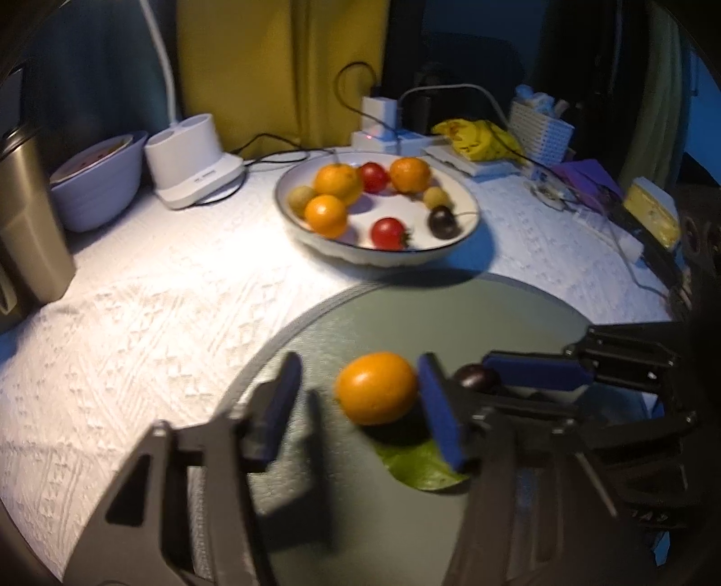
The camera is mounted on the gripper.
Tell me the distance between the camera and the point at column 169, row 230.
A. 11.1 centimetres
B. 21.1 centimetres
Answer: B.
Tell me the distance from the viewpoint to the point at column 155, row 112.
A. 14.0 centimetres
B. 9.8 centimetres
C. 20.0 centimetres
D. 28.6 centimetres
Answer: C.
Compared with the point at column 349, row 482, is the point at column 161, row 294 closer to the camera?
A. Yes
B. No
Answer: B.
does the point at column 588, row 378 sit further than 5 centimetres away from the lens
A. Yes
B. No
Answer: A.
